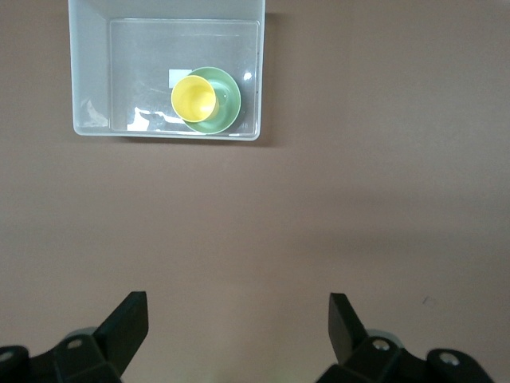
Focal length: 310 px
how far do the fingers have to go forward to get to the cup at (195, 104)
Answer in a sentence. Measured along the approach axis, the fingertips are short of the cup at (195, 104) by 0.381 m.
What is the lateral distance, with direction, from the gripper tips to the cup at (195, 104)? Answer in a sentence. With respect to the gripper tips, the lateral displacement of the cup at (195, 104) is 0.096 m left.
